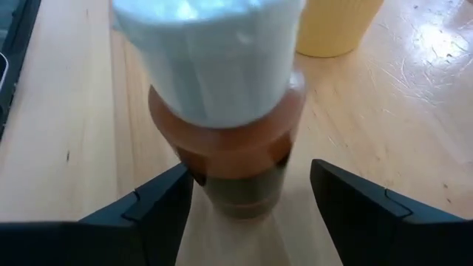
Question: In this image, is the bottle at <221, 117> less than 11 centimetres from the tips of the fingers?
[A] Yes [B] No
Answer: A

